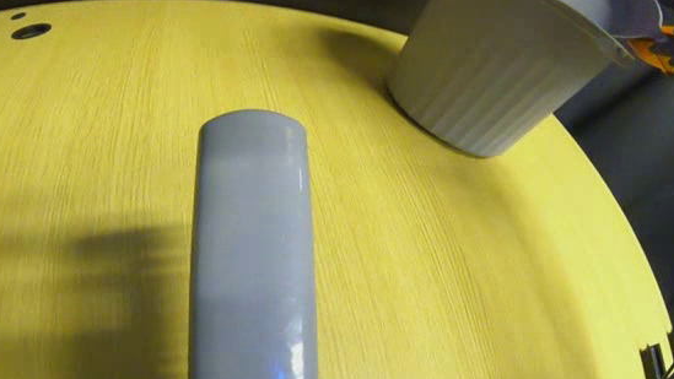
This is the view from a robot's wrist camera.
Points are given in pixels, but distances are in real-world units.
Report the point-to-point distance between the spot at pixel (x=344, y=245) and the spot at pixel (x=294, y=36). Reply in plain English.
Around 23.9 centimetres, point to point.
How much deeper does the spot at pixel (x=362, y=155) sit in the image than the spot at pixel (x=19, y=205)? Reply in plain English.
by 11.1 centimetres
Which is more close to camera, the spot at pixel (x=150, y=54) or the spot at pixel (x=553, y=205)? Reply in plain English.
Should be the spot at pixel (x=150, y=54).
